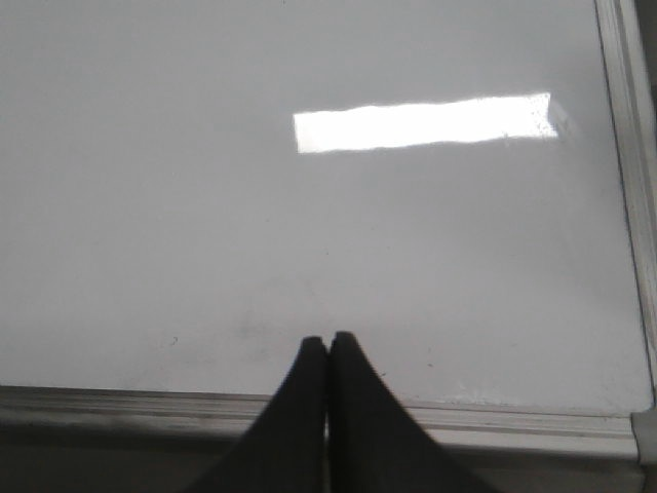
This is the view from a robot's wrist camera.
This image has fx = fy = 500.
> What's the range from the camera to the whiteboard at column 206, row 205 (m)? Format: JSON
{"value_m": 0.276}
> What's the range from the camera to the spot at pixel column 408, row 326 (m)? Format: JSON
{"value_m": 0.240}
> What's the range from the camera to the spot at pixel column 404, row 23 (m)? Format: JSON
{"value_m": 0.296}
